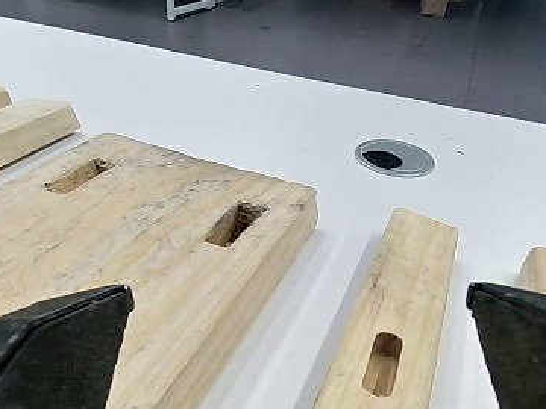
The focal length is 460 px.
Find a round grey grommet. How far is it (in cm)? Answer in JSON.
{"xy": [396, 158], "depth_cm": 34.9}
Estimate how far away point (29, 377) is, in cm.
6.6
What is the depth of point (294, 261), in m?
0.244
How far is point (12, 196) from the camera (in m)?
0.220
